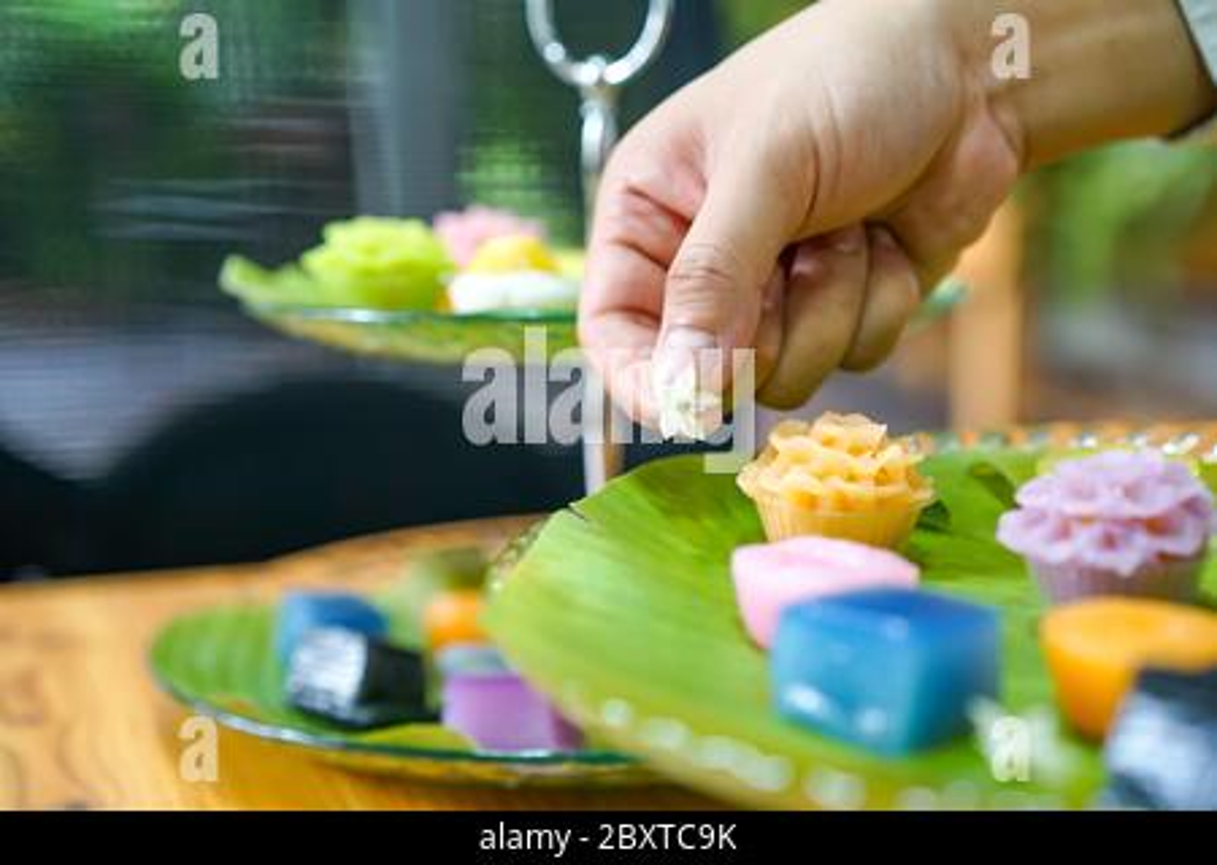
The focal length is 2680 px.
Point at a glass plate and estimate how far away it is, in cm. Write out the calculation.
Location: (469, 331)
Edges: (252, 314), (966, 293)
Span in pixels = sqrt((966 - 252)^2 + (314 - 293)^2) = 714 px
Physical span: about 19.1 cm
Depth = focal length * physical span / span in pixels = 2680 * 19.1 / 714 = 71.7 cm
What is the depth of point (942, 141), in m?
0.72
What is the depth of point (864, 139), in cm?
67.4
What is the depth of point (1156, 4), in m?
0.72
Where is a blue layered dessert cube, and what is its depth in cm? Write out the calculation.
Location: (885, 666)
Edges: (772, 671), (999, 660)
Span in pixels = sqrt((999 - 772)^2 + (671 - 660)^2) = 227 px
Physical span: about 3.8 cm
Depth = focal length * physical span / span in pixels = 2680 * 3.8 / 227 = 44.9 cm
